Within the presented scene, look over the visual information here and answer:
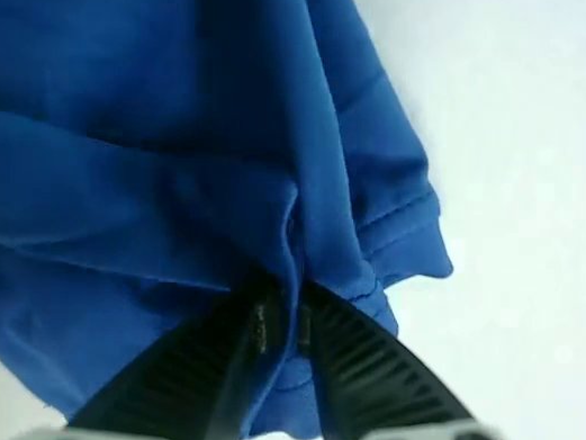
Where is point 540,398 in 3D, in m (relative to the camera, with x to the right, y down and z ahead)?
(0.094, 0.068, 0.190)

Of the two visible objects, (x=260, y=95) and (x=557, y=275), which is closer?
(x=260, y=95)

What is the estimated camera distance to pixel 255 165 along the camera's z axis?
13.7 cm

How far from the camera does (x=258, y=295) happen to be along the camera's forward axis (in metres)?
0.124

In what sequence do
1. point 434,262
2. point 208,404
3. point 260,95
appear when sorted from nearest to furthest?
point 208,404
point 260,95
point 434,262

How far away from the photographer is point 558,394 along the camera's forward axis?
0.622 feet

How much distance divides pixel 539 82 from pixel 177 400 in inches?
5.21

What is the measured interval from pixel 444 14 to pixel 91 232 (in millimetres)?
115

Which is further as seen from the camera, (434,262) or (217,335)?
(434,262)

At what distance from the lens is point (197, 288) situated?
0.146 meters

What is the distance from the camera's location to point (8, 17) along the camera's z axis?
0.125 meters

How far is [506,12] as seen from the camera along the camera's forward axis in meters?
0.142

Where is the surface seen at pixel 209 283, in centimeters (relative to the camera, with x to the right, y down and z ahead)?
(-2.3, 1.7, 14.1)

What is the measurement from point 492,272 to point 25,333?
14.7 centimetres

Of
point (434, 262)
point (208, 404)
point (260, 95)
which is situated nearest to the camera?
point (208, 404)

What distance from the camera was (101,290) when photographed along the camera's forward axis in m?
0.146

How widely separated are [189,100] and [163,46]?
1.5cm

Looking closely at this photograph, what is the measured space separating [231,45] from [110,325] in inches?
3.35

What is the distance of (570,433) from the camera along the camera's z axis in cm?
19.7

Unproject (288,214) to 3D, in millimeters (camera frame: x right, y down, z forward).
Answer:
(-1, -1, 135)

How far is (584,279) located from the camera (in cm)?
17.2

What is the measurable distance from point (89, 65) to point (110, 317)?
0.226 ft

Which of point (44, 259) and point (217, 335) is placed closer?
point (217, 335)
